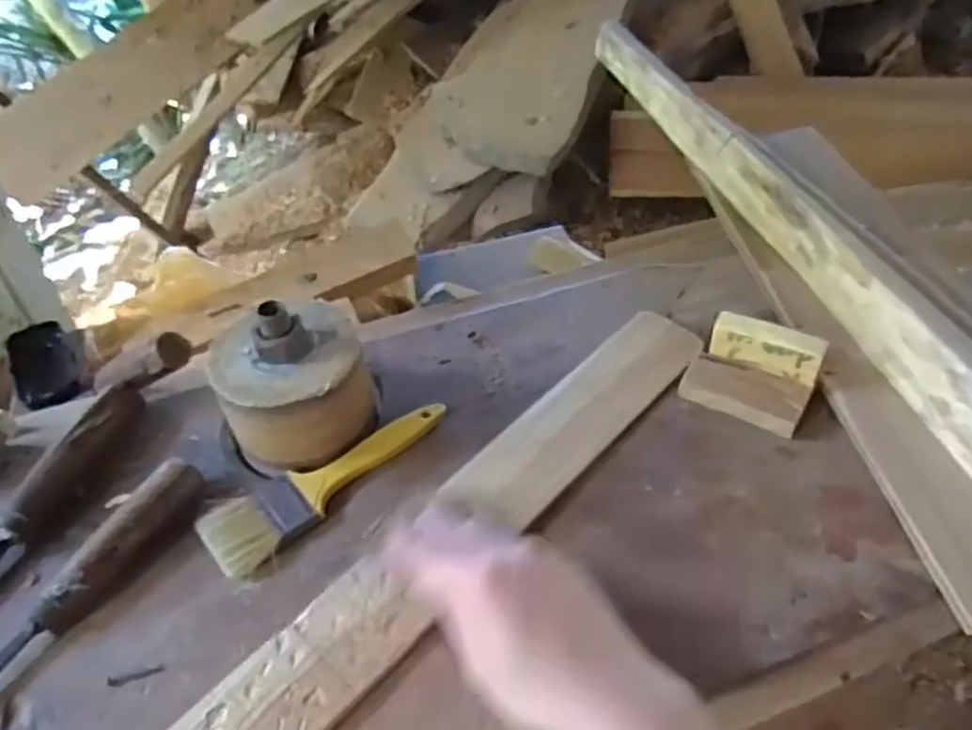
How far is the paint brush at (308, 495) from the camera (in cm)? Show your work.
Edge pixels: (215, 562), (437, 404)
Physical size parallel to the image plane ~ 18.5 cm
Size in pixels = sqrt((437 - 215)**2 + (562 - 404)**2) = 272 px
Focal length ~ 750 px
Distance from the camera = focal length * physical size / size in pixels = 750 * 18.5 / 272 = 51.0 cm
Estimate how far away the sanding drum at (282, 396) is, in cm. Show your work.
Edge pixels: (259, 303), (329, 461)
Physical size parallel to the image plane ~ 11.8 cm
Size in pixels = sqrt((329 - 259)**2 + (461 - 303)**2) = 173 px
Distance from the camera = focal length * physical size / size in pixels = 750 * 11.8 / 173 = 51.2 cm
